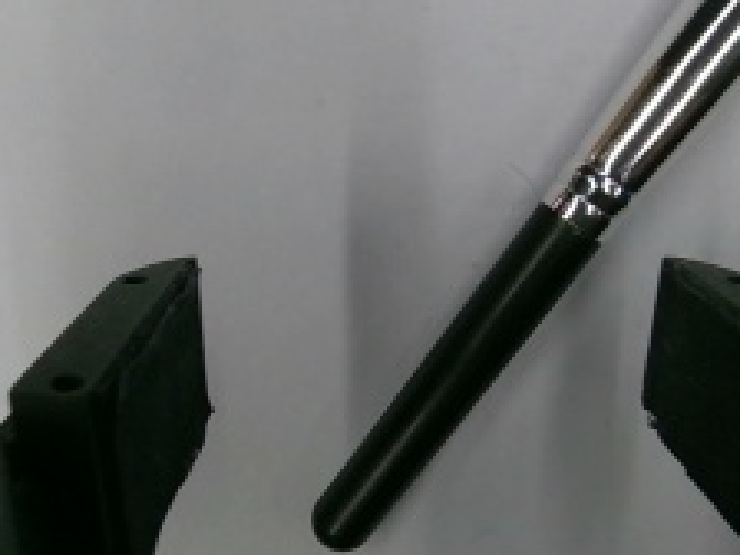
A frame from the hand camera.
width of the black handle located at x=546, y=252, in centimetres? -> That'd be about 1.1 centimetres.
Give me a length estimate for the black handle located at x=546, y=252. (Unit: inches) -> close to 2.8 inches
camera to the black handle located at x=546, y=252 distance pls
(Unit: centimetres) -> The black handle located at x=546, y=252 sits about 11.3 centimetres away.
